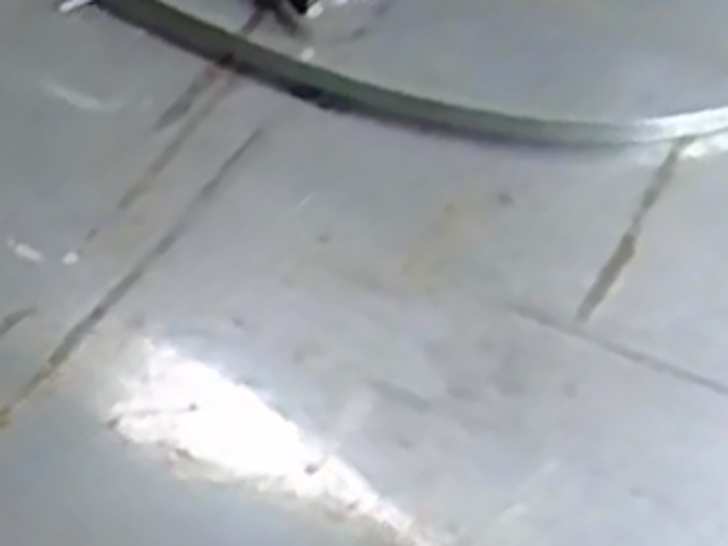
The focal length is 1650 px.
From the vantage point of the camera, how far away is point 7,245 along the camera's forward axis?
963mm

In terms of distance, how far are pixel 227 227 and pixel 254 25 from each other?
0.22m

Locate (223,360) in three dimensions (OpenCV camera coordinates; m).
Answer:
(-0.076, 0.047, 0.889)

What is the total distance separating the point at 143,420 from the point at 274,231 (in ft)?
0.47

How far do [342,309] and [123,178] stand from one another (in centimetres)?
16.9

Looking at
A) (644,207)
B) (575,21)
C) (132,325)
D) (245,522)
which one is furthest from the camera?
(575,21)

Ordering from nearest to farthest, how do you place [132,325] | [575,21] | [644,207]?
1. [132,325]
2. [644,207]
3. [575,21]

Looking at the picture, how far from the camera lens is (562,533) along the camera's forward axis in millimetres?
835

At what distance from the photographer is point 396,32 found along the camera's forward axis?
3.905 feet

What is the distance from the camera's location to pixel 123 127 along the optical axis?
40.73 inches

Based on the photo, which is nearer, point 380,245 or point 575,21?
point 380,245

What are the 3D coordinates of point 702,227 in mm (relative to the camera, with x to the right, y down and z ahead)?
(195, -27, 980)

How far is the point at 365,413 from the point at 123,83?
12.09 inches

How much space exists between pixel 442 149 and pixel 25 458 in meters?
0.34

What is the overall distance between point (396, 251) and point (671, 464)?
0.20 metres

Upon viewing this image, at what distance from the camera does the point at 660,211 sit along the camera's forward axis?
99.1 cm

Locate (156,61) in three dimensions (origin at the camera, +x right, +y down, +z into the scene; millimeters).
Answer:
(-136, -140, 1080)

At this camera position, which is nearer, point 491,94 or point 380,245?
point 380,245

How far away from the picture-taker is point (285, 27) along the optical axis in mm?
1116

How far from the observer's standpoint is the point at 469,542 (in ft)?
2.72

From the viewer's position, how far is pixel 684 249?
969mm

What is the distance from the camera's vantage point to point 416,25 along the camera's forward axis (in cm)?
120.2

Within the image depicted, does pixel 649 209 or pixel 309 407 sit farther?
pixel 649 209
